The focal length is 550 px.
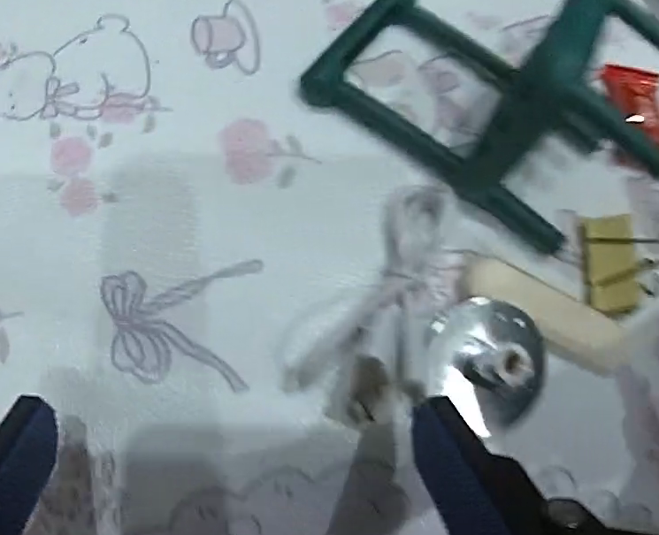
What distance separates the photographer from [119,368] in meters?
0.13

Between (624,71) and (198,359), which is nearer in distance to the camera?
(198,359)

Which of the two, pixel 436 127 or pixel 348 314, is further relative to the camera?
pixel 436 127

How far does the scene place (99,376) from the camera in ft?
0.42

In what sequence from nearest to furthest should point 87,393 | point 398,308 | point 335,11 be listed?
point 87,393
point 398,308
point 335,11

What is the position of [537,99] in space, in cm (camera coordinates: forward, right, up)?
(11.6, 5.0, 3.8)

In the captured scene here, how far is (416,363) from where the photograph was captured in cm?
14.4

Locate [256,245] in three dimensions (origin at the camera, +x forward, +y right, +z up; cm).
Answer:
(14.6, -2.0, 0.6)

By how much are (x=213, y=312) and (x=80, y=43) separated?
0.343ft

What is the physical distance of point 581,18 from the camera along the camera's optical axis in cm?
11.6

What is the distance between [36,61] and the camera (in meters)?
0.15

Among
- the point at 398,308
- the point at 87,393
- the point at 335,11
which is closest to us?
the point at 87,393

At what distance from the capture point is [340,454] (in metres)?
0.13

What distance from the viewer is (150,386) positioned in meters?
0.13

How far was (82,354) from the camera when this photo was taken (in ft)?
0.42

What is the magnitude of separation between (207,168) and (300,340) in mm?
56

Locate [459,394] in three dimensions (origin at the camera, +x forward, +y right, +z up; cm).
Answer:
(14.0, 3.6, -3.3)

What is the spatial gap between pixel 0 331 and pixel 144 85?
0.287ft

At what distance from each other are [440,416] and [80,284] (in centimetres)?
9.6

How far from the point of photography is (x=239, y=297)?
0.461ft

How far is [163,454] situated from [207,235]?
0.06 meters

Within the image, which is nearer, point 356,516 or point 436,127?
point 356,516

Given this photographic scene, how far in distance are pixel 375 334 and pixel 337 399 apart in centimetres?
2.0
